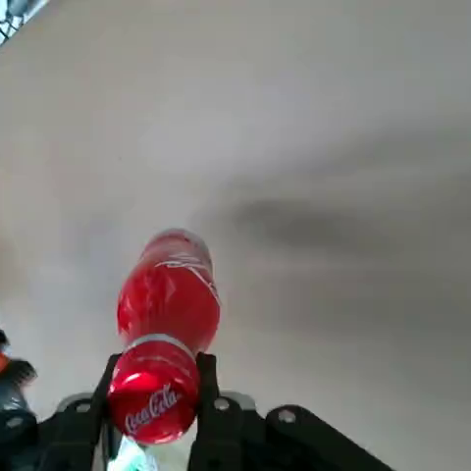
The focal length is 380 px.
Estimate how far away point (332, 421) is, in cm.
54.2
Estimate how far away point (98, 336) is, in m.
0.918
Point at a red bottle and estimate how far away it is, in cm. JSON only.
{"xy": [170, 314], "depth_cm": 16.4}
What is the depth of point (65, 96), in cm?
71.9
